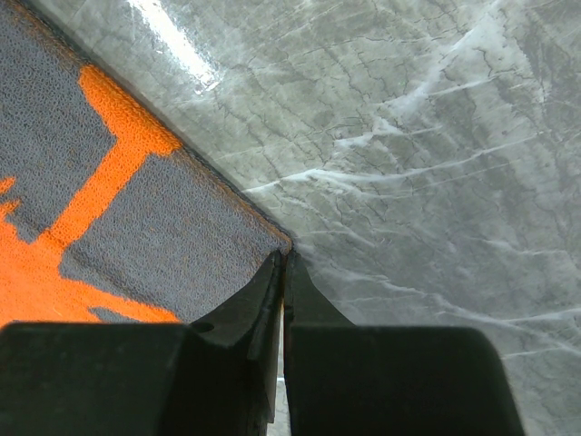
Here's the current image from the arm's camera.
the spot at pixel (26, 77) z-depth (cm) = 12.7
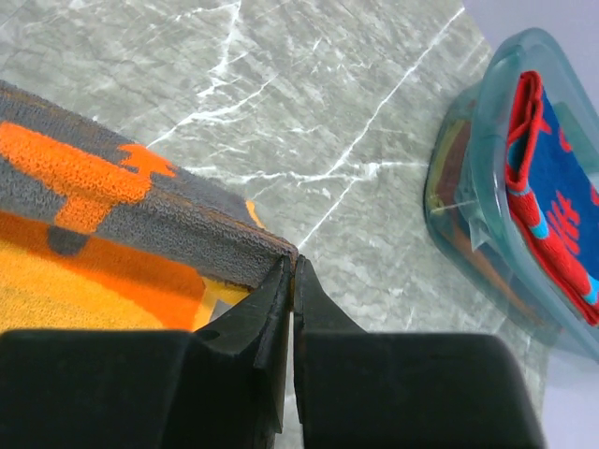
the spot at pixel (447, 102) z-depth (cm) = 38.2
